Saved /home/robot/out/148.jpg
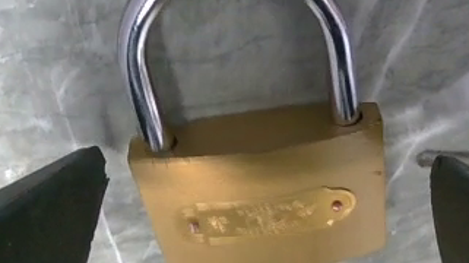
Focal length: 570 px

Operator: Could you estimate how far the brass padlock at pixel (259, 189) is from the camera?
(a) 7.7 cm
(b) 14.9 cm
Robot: (b)
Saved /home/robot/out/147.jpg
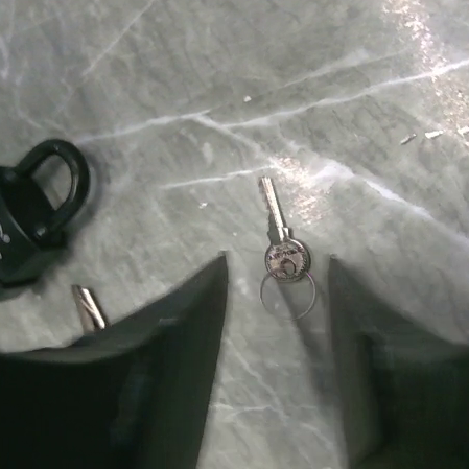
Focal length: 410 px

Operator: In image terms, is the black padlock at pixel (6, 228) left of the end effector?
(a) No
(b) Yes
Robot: (b)
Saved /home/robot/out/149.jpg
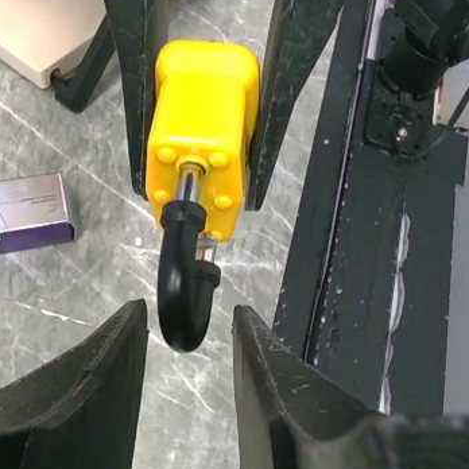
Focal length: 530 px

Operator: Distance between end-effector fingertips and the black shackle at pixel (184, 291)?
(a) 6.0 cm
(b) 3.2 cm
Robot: (b)
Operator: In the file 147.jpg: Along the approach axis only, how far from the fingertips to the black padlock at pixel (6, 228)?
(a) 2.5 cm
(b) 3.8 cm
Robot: (b)
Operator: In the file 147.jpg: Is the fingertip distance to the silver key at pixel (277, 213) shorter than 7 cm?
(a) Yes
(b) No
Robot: (a)
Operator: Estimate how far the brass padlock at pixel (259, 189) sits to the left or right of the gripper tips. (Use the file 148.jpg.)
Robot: Left by 0.2 cm.
